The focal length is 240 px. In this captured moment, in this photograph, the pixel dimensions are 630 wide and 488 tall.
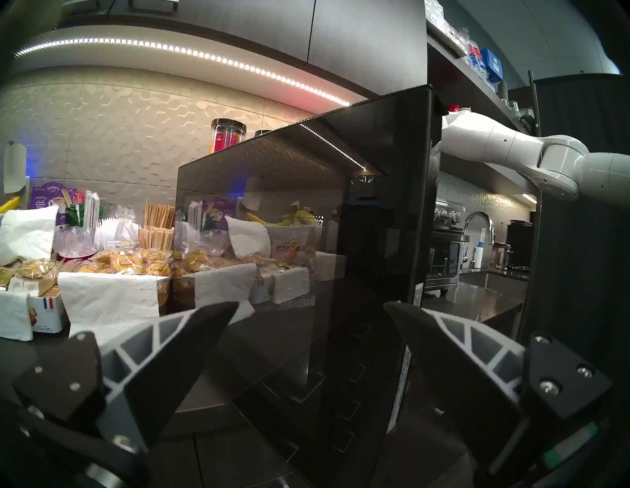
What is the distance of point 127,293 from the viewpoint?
0.36 m

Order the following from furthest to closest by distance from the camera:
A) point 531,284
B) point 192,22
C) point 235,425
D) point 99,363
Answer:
1. point 531,284
2. point 192,22
3. point 235,425
4. point 99,363

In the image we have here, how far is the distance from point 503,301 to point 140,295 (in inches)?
45.41

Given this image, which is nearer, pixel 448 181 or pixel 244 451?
pixel 244 451

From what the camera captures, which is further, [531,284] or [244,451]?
[531,284]

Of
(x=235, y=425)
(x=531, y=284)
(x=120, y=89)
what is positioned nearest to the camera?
(x=235, y=425)

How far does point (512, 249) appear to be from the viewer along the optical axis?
1.68 metres

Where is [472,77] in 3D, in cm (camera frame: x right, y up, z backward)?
(75.3, 78.2, -96.2)

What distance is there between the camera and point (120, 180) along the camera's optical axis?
64.2 centimetres

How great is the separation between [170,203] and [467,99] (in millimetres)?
1475

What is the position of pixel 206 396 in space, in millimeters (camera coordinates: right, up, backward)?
(-137, -197, -280)

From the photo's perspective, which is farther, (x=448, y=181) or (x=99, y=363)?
(x=448, y=181)

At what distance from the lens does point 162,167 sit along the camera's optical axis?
70.1cm

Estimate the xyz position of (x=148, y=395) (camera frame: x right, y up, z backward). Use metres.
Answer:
(-0.050, -0.046, -0.062)

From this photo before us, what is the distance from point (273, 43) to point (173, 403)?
25.65 inches

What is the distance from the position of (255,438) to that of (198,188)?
365mm

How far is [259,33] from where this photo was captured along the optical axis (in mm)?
464

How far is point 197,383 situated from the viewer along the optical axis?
0.985 ft

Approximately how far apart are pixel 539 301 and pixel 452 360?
111.2cm

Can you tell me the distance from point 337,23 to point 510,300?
45.42 inches

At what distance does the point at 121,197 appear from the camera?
2.136ft

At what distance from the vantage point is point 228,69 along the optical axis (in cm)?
64.0

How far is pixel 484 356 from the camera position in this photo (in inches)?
2.43
